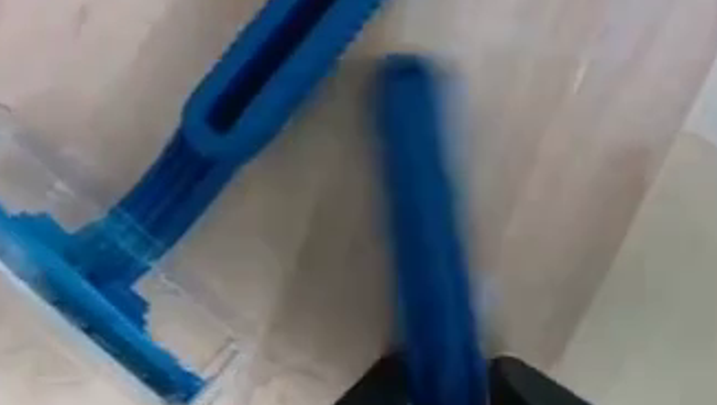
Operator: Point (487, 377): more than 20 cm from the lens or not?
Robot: No.
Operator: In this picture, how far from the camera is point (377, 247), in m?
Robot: Roughly 0.098 m.
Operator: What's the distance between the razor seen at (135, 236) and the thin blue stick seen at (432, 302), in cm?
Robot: Roughly 3.9 cm.
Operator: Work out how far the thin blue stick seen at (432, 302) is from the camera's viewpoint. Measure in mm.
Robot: Roughly 92 mm.
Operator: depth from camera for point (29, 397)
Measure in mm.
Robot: Roughly 105 mm.
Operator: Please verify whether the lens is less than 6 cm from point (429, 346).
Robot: No.
